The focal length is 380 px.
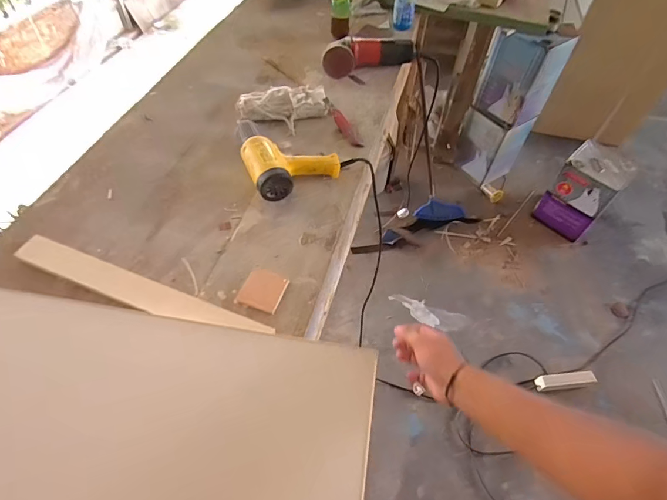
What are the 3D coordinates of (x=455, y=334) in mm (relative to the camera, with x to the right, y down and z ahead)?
(469, 322, 1458)

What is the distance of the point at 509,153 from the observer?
1.818 metres

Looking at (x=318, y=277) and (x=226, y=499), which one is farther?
(x=318, y=277)

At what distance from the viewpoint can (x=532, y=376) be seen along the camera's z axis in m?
1.395

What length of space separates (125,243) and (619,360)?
1.736m

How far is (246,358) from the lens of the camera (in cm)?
57.2

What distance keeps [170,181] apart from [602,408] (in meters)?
1.537

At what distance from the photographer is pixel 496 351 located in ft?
4.750

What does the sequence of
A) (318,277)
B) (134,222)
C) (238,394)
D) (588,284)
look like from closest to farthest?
(238,394), (318,277), (134,222), (588,284)

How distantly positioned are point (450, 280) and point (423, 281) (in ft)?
0.435

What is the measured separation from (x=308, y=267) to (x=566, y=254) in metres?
1.504

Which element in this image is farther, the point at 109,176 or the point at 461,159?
the point at 461,159

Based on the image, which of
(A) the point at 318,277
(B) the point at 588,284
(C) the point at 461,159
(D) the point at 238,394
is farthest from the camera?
(C) the point at 461,159

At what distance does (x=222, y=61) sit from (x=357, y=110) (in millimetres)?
427

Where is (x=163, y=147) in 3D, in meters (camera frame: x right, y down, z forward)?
(-0.387, -0.235, 0.882)

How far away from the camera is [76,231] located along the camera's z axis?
72.8cm

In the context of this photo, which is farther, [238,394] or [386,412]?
[386,412]

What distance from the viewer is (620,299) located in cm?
158.4

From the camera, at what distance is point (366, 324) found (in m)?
1.466

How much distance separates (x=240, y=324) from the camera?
0.603m

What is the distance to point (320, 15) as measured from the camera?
1299mm

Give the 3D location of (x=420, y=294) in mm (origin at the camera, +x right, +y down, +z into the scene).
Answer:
(371, 188, 1620)

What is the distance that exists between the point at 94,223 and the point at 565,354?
63.39 inches
